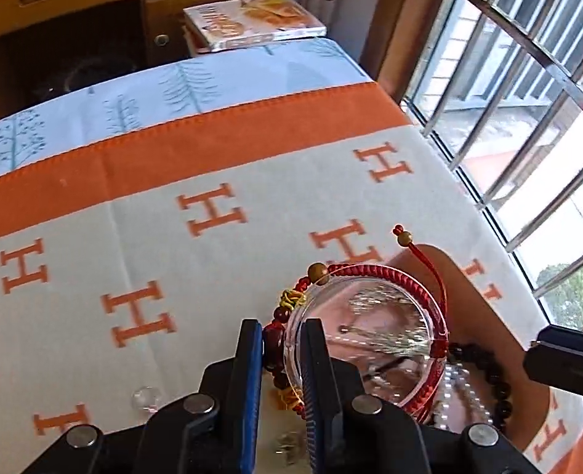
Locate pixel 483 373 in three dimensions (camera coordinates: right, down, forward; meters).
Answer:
(0.156, 0.109, 0.264)

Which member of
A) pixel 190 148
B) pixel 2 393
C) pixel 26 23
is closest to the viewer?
pixel 2 393

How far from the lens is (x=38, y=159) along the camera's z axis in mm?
318

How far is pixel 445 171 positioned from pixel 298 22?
0.493 m

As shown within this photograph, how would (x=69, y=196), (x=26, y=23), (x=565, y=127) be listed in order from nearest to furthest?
1. (x=69, y=196)
2. (x=565, y=127)
3. (x=26, y=23)

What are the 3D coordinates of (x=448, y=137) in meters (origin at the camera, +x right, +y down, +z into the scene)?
(0.408, -0.256, 0.898)

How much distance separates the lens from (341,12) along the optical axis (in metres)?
0.868

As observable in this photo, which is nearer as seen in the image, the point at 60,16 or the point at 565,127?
the point at 565,127

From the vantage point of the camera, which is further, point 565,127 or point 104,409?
point 565,127

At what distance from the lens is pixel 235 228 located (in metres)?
0.306

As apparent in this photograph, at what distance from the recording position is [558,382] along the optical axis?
130 millimetres

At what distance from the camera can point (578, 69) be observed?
0.441 meters

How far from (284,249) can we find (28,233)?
0.750 ft

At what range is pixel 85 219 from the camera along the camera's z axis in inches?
11.49

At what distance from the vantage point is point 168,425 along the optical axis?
0.069m

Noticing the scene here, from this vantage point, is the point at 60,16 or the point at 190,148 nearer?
the point at 190,148

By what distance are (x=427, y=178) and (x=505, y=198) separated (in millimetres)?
479

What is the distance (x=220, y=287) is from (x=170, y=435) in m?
0.216

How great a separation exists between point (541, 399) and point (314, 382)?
0.242 metres

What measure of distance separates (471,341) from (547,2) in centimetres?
58.8

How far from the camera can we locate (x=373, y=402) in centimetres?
8.0

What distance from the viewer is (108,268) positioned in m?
0.274

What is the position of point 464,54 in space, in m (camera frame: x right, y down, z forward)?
(0.370, -0.384, 0.675)
